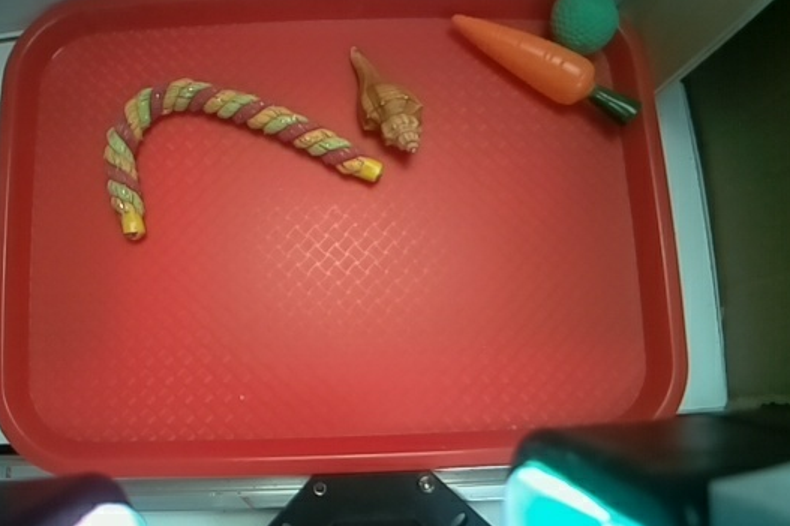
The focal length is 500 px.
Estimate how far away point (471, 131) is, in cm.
30.4
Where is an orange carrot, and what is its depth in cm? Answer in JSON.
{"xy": [537, 57], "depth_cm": 28.9}
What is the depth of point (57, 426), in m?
0.282
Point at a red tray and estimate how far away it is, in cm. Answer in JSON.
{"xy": [324, 354], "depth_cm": 29.0}
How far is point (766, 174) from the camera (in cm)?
26.2
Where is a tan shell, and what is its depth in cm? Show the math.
Position in the image: (389, 102)
Edge pixels: (363, 123), (396, 84)
Size in the image = sqrt((396 - 363)**2 + (123 - 84)**2) = 51 px
Actual size ~ 2.8 cm
Depth = focal length * actual size / size in the image = 500 * 2.8 / 51 = 27.5 cm
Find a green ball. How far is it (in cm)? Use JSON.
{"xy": [585, 18], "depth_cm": 28.3}
